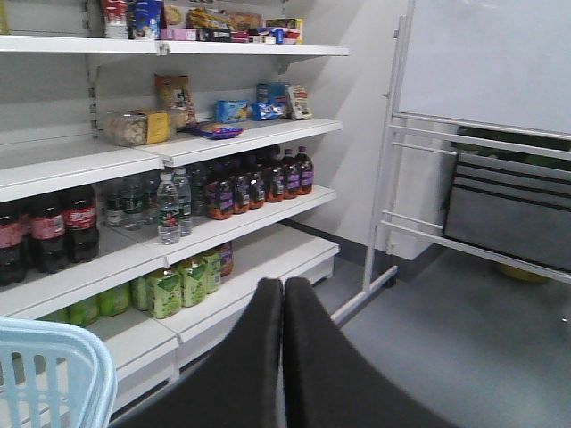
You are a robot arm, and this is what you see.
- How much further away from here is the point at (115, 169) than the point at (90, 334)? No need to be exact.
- 77cm
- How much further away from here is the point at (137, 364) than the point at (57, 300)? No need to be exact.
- 17cm
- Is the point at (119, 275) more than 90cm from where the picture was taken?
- Yes
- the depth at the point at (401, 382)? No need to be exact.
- 143cm
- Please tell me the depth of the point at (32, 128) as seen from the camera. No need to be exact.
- 125cm
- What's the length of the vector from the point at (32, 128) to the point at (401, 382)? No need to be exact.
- 135cm
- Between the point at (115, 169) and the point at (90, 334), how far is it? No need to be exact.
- 83cm
